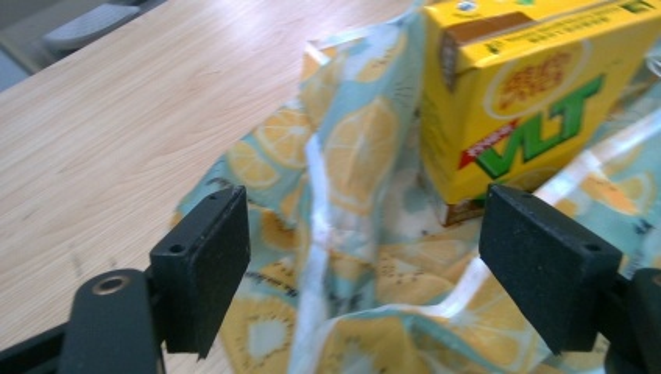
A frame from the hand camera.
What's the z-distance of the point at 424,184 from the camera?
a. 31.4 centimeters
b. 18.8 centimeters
b
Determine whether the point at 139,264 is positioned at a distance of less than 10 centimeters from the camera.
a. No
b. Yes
a
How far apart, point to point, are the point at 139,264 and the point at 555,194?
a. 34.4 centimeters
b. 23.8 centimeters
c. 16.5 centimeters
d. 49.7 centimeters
b
